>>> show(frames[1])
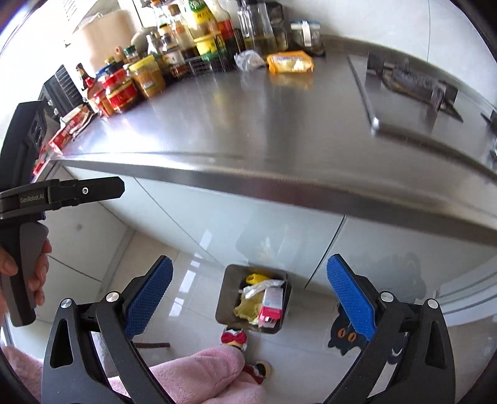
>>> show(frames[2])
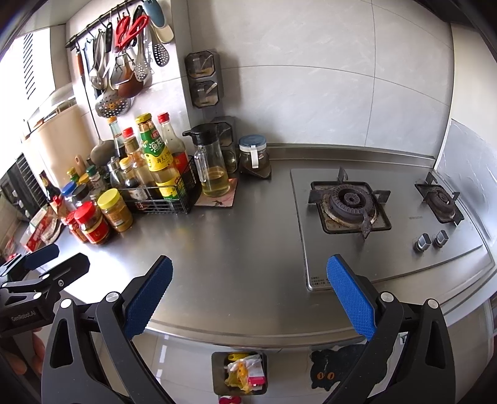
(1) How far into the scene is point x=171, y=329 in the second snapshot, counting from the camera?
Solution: 0.269 m
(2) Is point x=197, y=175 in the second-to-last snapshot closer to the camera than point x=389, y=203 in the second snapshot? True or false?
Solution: true
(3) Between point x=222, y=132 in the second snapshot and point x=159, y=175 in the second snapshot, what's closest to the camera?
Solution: point x=159, y=175 in the second snapshot
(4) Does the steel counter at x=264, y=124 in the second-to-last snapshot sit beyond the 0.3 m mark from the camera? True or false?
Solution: false
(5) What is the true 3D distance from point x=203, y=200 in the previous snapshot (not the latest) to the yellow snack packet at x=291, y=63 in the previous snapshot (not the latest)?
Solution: 0.293 m
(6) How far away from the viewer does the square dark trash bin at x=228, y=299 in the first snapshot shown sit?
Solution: 0.575 m
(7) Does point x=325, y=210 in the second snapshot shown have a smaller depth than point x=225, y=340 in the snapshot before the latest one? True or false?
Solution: true
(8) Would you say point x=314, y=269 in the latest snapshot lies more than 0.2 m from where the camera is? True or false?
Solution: true
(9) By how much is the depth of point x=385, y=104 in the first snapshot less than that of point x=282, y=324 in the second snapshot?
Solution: 0.083 m
